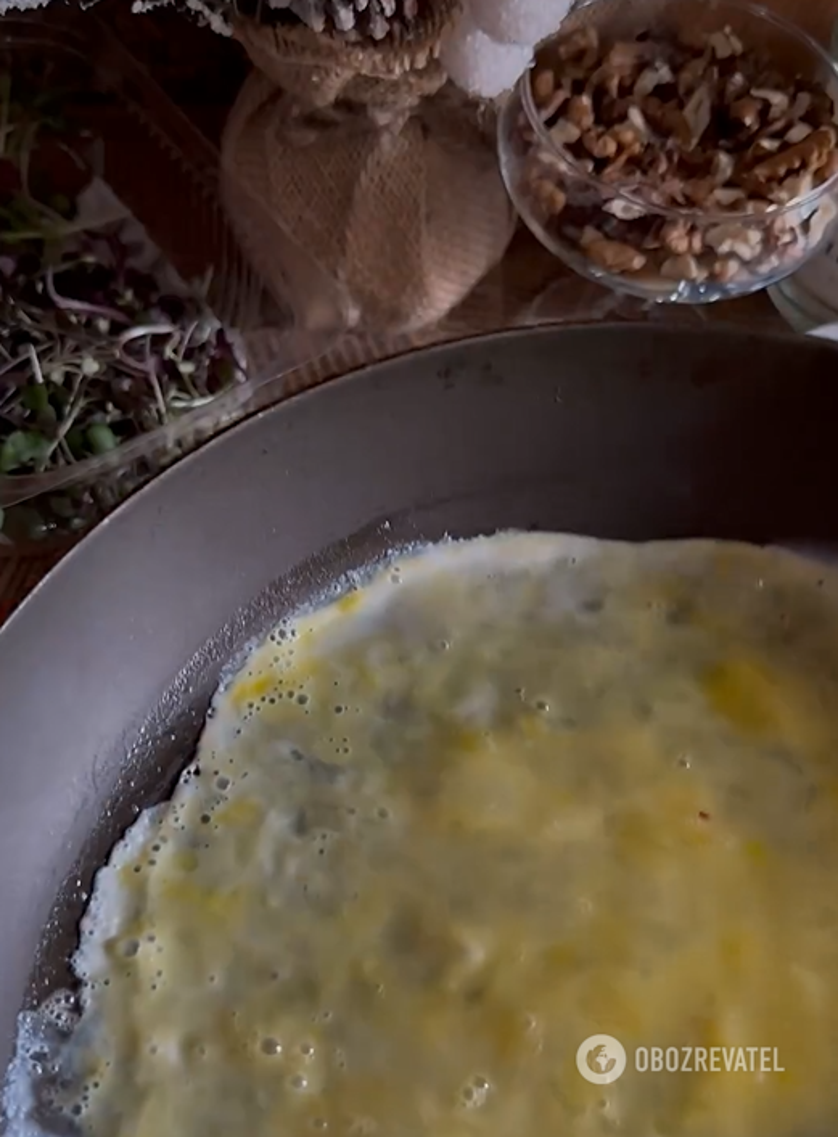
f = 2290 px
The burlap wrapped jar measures 8.0 cm across.
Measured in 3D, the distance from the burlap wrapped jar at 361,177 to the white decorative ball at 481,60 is 5.7 cm.
